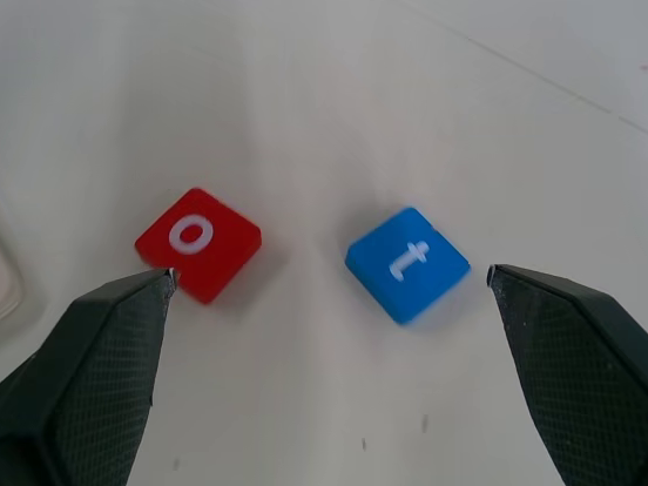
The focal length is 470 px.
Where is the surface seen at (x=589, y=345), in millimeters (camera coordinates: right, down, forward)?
(40, 15, 70)

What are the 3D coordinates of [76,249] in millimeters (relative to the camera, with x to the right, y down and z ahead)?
(-89, 2, 164)

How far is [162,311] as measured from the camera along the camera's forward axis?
98 millimetres

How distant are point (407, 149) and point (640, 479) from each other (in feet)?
0.49

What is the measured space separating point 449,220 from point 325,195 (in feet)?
0.16

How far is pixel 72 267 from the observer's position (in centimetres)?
16.0

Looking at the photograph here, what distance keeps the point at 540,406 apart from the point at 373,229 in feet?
0.32

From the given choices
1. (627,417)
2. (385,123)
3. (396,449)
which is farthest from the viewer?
(385,123)

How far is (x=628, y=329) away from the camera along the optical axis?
69 millimetres

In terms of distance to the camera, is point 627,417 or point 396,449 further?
point 396,449

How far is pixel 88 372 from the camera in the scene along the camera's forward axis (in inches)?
2.47

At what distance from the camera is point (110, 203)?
0.17 meters

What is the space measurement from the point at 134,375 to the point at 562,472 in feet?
0.24

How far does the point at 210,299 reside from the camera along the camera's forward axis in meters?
0.15

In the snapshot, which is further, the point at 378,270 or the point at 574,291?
the point at 378,270

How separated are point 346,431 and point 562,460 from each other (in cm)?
7.1

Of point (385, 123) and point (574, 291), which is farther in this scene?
point (385, 123)

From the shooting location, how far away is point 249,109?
201mm

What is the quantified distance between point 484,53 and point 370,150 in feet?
0.28

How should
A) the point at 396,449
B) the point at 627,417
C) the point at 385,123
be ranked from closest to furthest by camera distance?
the point at 627,417
the point at 396,449
the point at 385,123

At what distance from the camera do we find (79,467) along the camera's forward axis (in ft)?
0.20

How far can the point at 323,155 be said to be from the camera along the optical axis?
0.621ft

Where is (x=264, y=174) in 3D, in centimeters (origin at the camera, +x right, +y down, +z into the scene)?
(-2.4, -2.7, 18.4)
